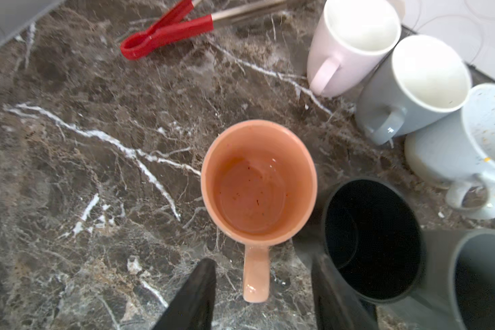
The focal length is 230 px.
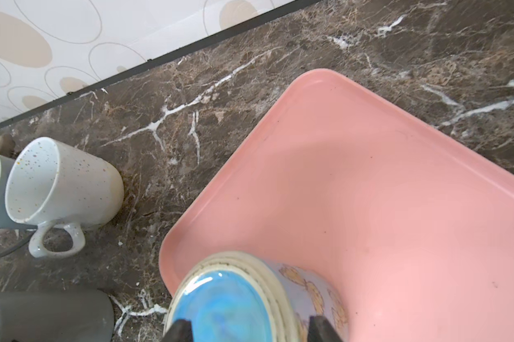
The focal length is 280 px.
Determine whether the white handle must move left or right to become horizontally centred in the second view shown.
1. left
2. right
2
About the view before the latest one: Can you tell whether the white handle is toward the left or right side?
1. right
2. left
1
